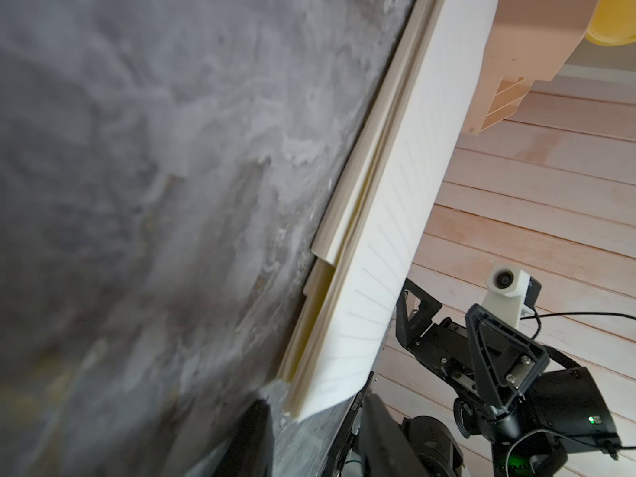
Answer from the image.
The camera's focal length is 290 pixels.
Say how much deeper pixel (623, 167) sits than pixel (266, 283). Give it in inches. A rough figure will do. -> 18 in
Any idea how far pixel (612, 314) is from pixel (184, 216)? Give it in inches. A rough figure will do. -> 30 in
distance from camera to pixel (539, 16)? Give it in inches. A rough figure will do. -> 10 in
i need the depth for pixel (612, 314)
Give it in inches. A rough figure will do. -> 21 in
How far away from the viewer does pixel (498, 435) sit? Give it in inches. A rough figure will do. -> 13 in
what is distance of pixel (350, 134) to the camera
Give it in inches. A rough figure will do. -> 4 in
